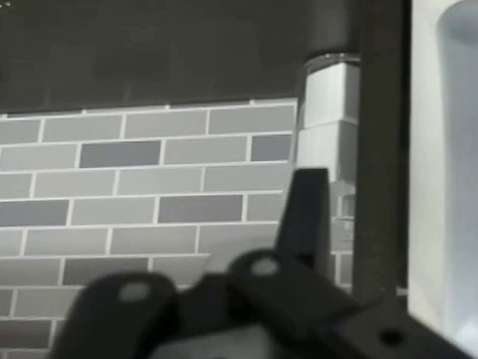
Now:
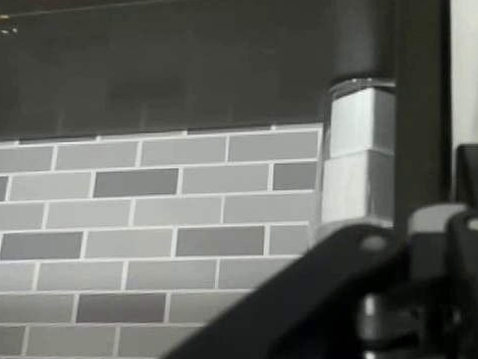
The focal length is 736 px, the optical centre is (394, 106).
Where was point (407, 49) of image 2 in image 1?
[371, 24]
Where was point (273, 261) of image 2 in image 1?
[250, 228]
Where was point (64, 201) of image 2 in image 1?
[51, 171]
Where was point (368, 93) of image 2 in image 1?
[339, 67]
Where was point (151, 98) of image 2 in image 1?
[135, 71]
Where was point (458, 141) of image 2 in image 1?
[416, 107]
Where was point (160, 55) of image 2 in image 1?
[144, 30]
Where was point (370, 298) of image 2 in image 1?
on the gripper
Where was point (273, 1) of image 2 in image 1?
out of view
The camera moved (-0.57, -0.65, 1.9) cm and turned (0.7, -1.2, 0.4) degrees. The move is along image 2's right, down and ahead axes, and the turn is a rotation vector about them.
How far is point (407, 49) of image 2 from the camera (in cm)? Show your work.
In image 1: (371, 24)
Lens distortion: small
With the camera's turn undone = (371, 24) rotated by (-0.7, 1.2, -0.4) degrees = (386, 33)
Parallax in x = 386 - 407 = -21 px
Pixels from centre = 386 - 394 = -8 px
Depth = (focal length × move right - pixels from centre × move ahead) / parallax = (736 × (-0.57) - (-8) × 1.9) / (-21) = (-419.52 - (-15.2)) / (-21) = -404.32 / (-21) = 19.3 cm
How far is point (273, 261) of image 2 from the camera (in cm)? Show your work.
In image 1: (250, 228)
Lens distortion: small
With the camera's turn undone = (250, 228) rotated by (-0.7, 1.2, -0.4) degrees = (267, 238)
Parallax in y = 238 - 261 = -23 px
Pixels from centre = 238 - 106 = 132 px
Depth = (focal length × move down - pixels from centre × move ahead) / parallax = (736 × (-0.65) - 132 × 1.9) / (-23) = (-478.4 - 250.8) / (-23) = -729.2 / (-23) = 31.7 cm
